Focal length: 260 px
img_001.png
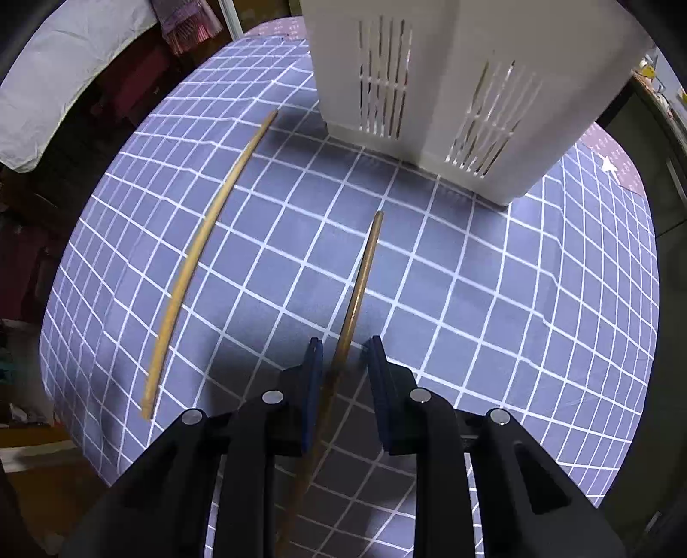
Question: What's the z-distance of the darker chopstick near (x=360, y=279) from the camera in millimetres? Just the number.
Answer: 135

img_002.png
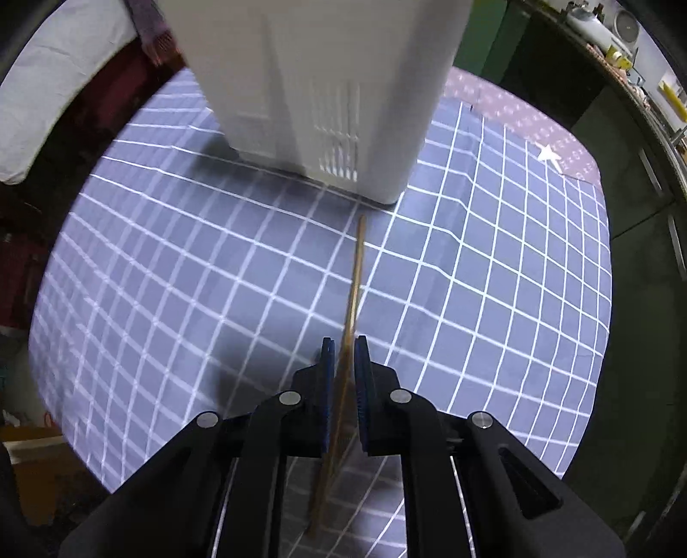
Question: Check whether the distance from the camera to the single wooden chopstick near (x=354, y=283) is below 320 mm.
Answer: yes

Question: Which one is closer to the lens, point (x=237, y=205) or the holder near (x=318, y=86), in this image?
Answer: holder near (x=318, y=86)

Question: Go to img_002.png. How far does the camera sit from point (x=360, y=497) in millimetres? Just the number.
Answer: 130

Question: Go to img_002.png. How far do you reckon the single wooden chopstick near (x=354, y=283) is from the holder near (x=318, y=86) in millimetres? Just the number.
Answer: 112

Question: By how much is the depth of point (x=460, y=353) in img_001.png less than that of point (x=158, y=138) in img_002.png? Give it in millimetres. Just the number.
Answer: 77

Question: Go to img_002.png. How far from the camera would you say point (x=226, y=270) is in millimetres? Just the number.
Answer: 166

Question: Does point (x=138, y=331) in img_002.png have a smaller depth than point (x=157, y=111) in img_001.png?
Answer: yes

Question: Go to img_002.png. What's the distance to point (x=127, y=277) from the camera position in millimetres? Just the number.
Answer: 166

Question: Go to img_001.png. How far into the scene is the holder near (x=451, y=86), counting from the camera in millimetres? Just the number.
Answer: 82

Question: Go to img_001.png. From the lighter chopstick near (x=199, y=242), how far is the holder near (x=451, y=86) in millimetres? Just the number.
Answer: 161

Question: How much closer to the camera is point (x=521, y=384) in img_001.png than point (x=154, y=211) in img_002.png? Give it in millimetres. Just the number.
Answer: 62

